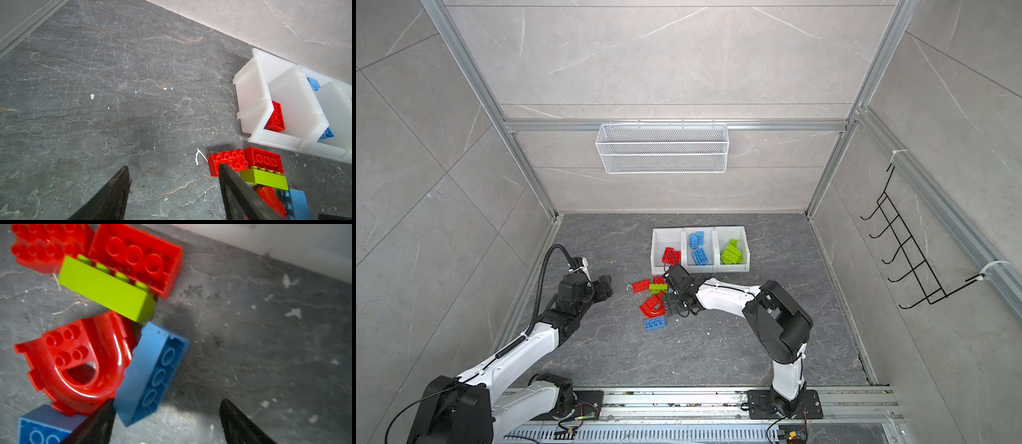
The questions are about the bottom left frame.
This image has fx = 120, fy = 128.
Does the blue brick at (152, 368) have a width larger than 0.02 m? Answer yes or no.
Yes
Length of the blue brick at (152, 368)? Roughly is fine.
About 0.06 m
